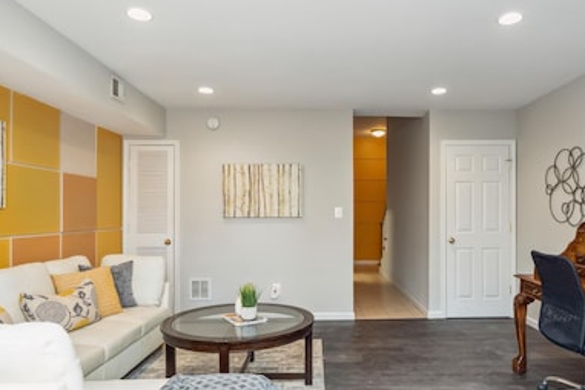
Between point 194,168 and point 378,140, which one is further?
point 378,140

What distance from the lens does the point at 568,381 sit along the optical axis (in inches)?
104

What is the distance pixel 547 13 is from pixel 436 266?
3.03 meters

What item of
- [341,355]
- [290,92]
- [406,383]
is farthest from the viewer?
[290,92]

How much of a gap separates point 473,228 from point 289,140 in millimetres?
2418

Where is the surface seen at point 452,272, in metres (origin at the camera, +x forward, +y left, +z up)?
(4.82, -1.91, -0.93)

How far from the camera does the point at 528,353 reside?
3458mm

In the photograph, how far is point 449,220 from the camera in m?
4.87

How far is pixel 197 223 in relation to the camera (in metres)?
5.09

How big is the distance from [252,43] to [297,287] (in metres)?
2.80

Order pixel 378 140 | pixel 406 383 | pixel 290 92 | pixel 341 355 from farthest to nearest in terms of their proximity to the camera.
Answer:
pixel 378 140 > pixel 290 92 > pixel 341 355 > pixel 406 383

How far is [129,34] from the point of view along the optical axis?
10.4 feet

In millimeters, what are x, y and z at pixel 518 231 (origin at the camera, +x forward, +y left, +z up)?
(4748, -2685, -431)

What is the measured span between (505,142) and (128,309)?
4410mm

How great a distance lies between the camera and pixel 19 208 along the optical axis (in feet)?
11.6

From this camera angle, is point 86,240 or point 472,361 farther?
point 86,240

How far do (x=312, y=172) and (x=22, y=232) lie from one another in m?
2.82

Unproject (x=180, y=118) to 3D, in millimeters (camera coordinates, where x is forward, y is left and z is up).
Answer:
(5181, 1259, 855)

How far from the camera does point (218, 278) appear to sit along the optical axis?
16.5 ft

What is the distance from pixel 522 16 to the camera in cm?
261

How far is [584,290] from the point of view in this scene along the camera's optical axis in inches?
88.5

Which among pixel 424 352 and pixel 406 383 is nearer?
pixel 406 383

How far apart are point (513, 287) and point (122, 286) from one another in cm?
421
